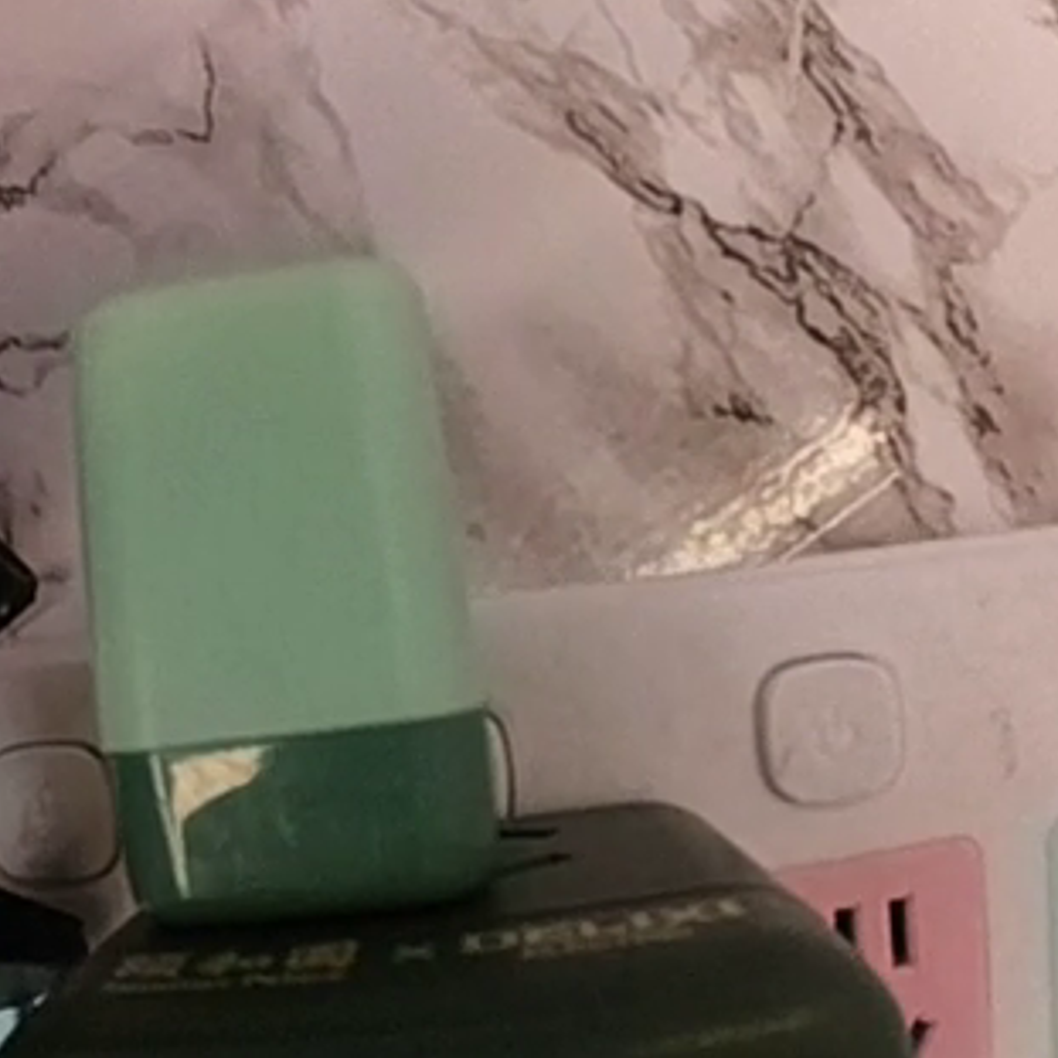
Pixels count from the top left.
Let's figure out how wide the mint adapter at [273, 535] is. Tell me briefly. About 2.6 centimetres across.
